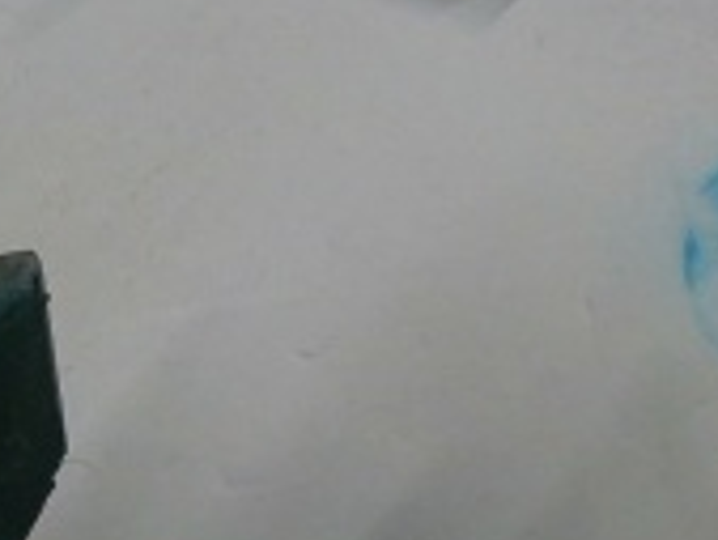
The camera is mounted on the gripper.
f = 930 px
how about the point at x=10, y=78, is it farther than 20 inches from the camera
Return JSON.
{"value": false}
depth of the point at x=176, y=125
(in inches) Return JSON.
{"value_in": 7.3}
How far from the camera would you say the point at x=184, y=265 is? (in inches) Return JSON.
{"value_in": 6.5}
From the camera, how far is the point at x=414, y=329? (in inches) Return JSON.
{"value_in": 5.9}
At what distance from the camera does the point at x=703, y=95 appear? (in inches) Return JSON.
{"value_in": 6.7}
In three-dimensional space, how far apart are the point at x=184, y=265 and the point at x=10, y=78? (in inches) Return JSON.
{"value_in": 2.7}
Estimate the distance from the camera to the point at x=664, y=36. (in inches) Return JSON.
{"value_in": 7.0}
